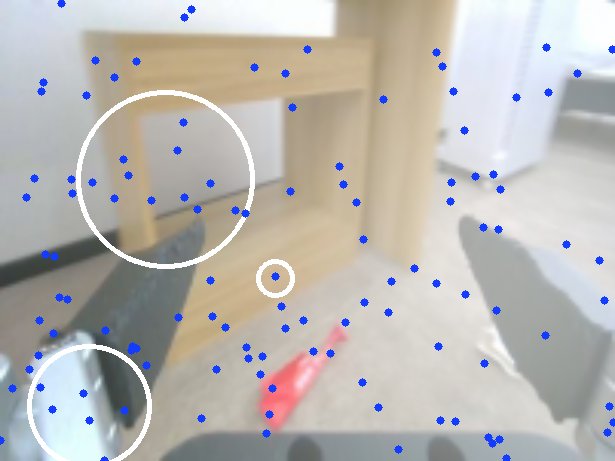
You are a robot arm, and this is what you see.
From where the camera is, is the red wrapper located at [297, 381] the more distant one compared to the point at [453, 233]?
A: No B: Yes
A
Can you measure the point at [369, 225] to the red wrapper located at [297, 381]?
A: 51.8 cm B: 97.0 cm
A
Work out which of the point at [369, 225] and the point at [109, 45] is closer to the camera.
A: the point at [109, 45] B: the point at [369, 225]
A
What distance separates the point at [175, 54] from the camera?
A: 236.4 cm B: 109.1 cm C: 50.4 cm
C
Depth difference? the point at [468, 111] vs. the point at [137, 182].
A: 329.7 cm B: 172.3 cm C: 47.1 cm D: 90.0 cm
D
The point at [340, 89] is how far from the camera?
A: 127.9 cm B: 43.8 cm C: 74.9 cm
C
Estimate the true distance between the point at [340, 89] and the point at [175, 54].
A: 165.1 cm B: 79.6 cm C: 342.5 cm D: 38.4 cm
D
